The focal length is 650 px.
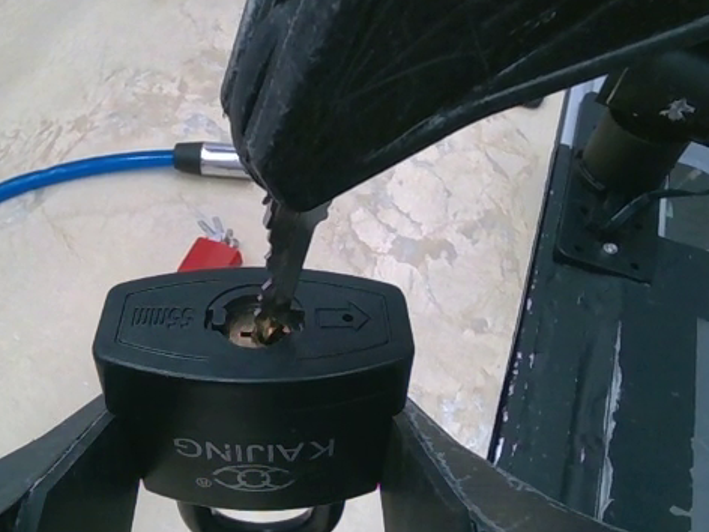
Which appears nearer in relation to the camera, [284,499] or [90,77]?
[284,499]

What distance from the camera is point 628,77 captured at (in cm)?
43.9

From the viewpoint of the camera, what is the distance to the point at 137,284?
4.67 inches

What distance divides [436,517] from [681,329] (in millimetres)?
421

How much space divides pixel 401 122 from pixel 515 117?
52.7cm

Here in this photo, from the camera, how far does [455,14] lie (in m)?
0.075

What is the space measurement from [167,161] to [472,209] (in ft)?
0.773

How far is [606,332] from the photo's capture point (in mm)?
446

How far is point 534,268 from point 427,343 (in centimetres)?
10.6

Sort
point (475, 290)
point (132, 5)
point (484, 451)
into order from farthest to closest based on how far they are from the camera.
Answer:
point (132, 5) → point (475, 290) → point (484, 451)

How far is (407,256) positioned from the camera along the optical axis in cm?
46.9

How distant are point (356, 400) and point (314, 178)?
4.5 centimetres

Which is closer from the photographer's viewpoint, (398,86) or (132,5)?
(398,86)

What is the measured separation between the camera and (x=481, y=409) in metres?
0.404

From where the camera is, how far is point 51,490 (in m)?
0.083

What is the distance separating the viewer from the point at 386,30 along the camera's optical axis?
7.3 centimetres

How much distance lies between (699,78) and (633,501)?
0.836ft

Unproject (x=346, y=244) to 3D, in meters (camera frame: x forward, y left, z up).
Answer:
(0.468, 0.007, 0.015)

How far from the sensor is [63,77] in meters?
0.538

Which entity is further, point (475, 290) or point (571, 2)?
point (475, 290)

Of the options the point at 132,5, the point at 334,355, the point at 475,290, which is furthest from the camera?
the point at 132,5

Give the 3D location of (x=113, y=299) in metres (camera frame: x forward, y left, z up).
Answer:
(0.115, 0.044, -0.006)

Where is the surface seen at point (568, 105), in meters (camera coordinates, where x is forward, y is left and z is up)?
(0.596, -0.188, 0.141)
